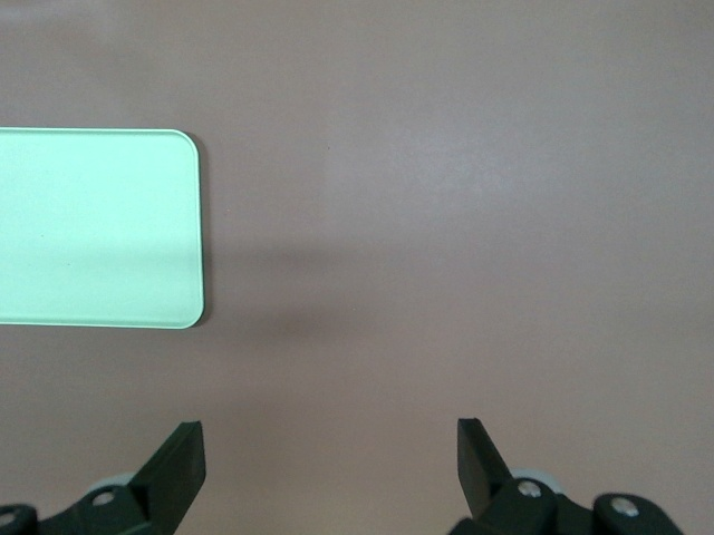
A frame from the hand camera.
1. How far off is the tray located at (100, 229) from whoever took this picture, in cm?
57.9
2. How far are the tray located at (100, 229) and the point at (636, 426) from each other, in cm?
78.6
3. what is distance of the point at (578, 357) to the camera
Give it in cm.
58.7
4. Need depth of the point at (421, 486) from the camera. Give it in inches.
24.6
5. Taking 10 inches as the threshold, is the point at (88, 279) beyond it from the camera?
Yes
